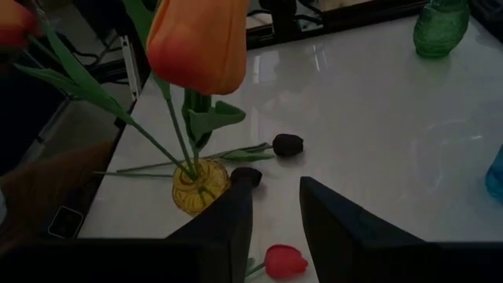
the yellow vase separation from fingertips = 19 cm
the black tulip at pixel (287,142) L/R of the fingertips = Right
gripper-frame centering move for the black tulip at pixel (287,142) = Right by 4 cm and down by 8 cm
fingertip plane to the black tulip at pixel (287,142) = 26 cm
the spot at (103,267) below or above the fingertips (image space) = Below
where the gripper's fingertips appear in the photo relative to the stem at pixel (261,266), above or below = Above
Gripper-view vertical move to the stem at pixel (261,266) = Down
